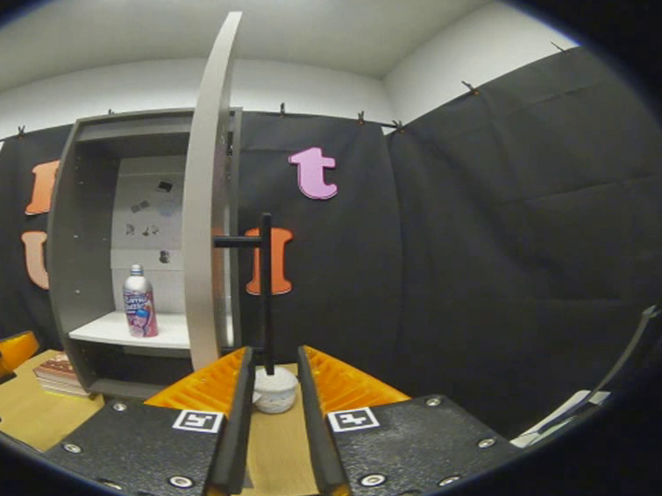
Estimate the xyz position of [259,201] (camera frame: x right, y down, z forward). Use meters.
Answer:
(-0.271, -0.200, 1.023)

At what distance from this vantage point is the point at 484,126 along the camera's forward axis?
81.1cm

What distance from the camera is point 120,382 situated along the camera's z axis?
1.715 ft

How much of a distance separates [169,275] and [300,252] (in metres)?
0.484

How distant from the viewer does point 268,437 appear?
1.576ft

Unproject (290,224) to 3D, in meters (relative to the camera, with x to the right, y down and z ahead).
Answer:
(-0.152, -0.100, 1.047)

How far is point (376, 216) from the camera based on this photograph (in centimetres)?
116.9

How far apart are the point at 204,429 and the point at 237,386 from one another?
0.040m

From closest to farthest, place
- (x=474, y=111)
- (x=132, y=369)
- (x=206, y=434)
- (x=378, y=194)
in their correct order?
1. (x=206, y=434)
2. (x=132, y=369)
3. (x=474, y=111)
4. (x=378, y=194)

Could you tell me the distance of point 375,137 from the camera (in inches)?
49.39

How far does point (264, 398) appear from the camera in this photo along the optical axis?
1.931 ft

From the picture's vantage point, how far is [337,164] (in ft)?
3.799

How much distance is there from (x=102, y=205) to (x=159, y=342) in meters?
0.486

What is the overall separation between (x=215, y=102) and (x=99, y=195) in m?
0.703

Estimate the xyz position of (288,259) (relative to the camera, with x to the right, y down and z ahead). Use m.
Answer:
(-0.158, 0.050, 1.023)

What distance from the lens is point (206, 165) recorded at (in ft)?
0.471

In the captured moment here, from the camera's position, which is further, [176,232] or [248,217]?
[248,217]

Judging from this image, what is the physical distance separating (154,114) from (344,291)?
3.059ft

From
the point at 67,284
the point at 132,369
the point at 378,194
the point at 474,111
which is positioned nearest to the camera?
the point at 67,284

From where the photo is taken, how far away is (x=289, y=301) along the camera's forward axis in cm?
100.9

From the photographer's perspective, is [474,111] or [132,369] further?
[474,111]

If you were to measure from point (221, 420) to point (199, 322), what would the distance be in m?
0.092

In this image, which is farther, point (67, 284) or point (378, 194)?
point (378, 194)
